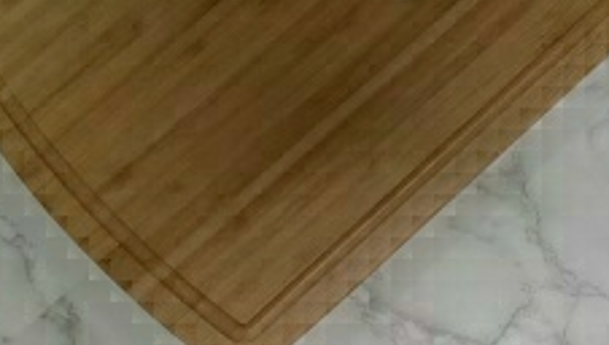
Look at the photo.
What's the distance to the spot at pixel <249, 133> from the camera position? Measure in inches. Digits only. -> 17.4
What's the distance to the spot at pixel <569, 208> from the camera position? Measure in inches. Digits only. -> 17.4
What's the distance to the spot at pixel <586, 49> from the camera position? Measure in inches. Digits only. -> 17.1
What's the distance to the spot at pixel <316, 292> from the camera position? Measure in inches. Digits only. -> 17.1
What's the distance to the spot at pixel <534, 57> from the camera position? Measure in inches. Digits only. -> 17.2
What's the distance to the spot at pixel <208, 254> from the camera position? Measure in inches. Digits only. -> 17.3
